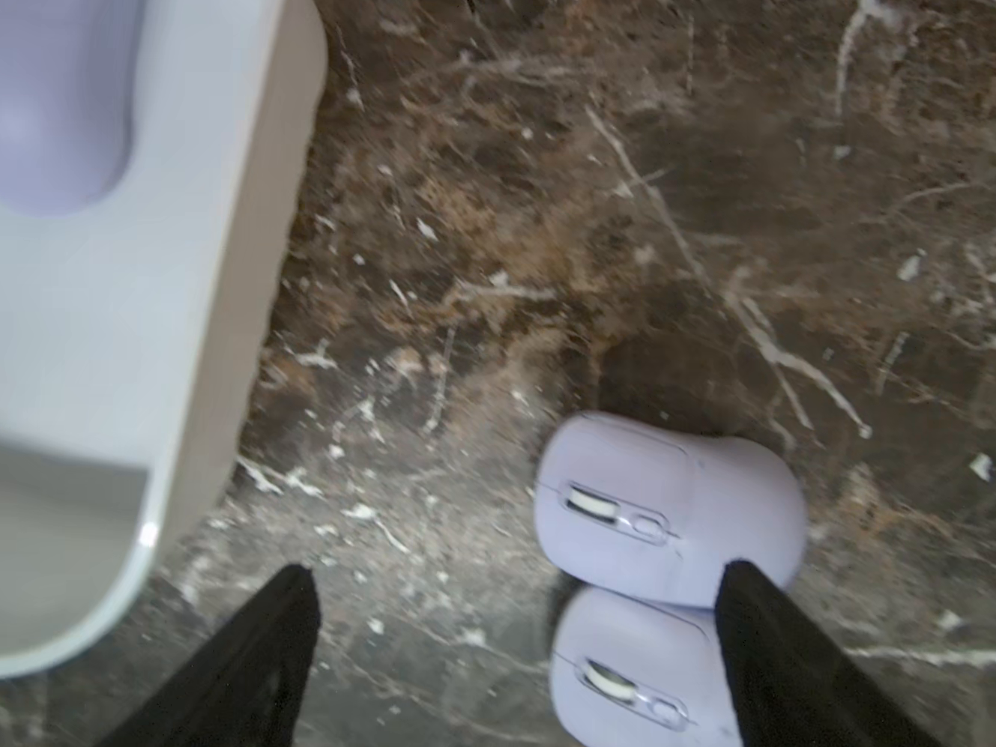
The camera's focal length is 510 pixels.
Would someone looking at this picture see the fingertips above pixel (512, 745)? Yes
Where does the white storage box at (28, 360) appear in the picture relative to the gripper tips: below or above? Above
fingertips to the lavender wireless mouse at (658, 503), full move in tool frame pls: 48 mm right / 49 mm down / 66 mm forward
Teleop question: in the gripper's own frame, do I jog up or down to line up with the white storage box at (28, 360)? Down
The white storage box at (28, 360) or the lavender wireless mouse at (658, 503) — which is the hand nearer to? The lavender wireless mouse
